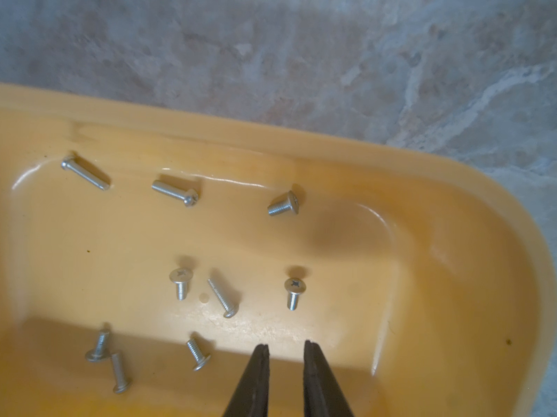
Of the spot at (20, 359) and the spot at (45, 127), the one with the larger depth is the spot at (20, 359).
The direct distance between the spot at (362, 305) and the spot at (401, 91) works out to 11cm.
The distance between the lens and the spot at (497, 156) is 12cm.
The estimated depth of the spot at (362, 305) from the camera is 13cm.
The distance from the camera to the spot at (309, 237) is 13cm.
The spot at (401, 91) has a depth from the camera of 12cm.
